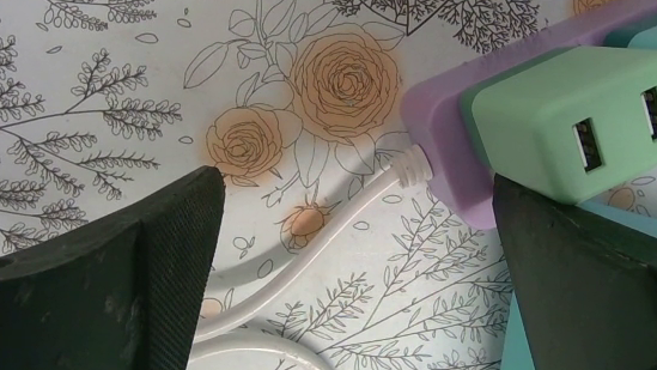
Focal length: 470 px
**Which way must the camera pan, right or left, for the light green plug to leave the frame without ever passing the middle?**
Left.

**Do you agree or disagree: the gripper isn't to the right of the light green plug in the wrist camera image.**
Agree.

